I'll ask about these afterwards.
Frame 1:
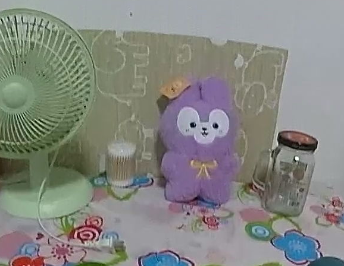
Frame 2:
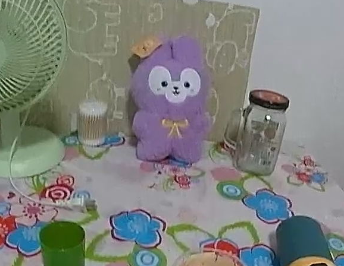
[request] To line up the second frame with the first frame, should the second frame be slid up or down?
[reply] down
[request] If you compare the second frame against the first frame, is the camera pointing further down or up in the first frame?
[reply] up
